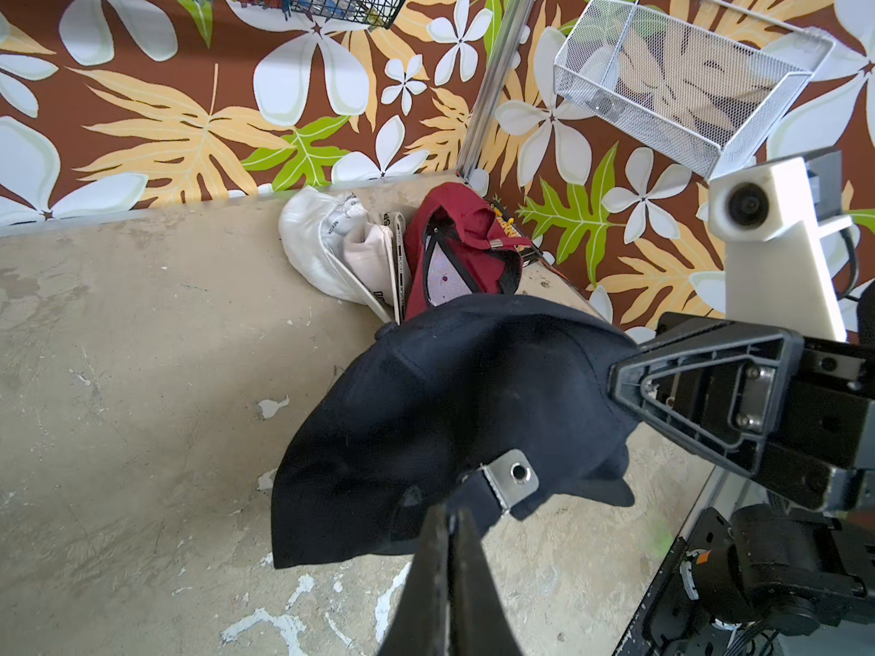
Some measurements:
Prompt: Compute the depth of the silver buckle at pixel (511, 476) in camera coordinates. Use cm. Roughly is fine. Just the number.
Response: 14

